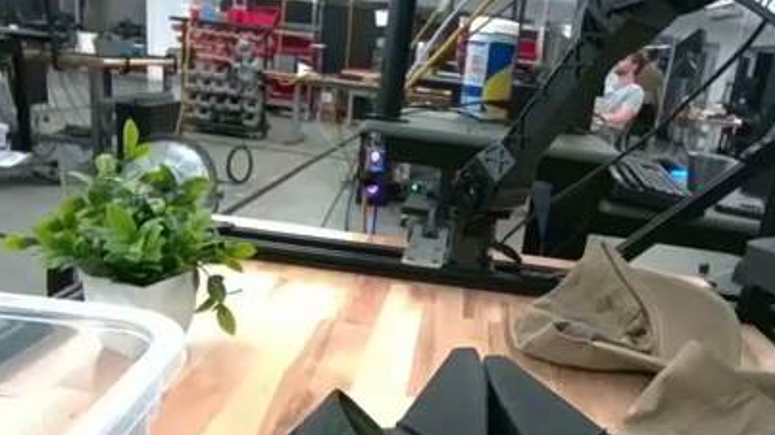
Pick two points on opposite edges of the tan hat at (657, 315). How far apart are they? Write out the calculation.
Physical span ≈ 19.9 cm
Edge pixels: (542, 296), (739, 329)
Span in pixels = √((739 - 542)² + (329 - 296)²) = 200 px
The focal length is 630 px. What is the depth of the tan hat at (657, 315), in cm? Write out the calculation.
Depth = focal length × physical span / span in pixels = 630 × 19.9 / 200 = 62.7 cm
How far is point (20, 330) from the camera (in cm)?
24.7
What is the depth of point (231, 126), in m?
4.180
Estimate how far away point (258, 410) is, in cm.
46.2
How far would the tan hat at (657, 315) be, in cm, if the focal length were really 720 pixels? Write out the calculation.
Depth = focal length × physical span / span in pixels = 720 × 19.9 / 200 = 71.6 cm
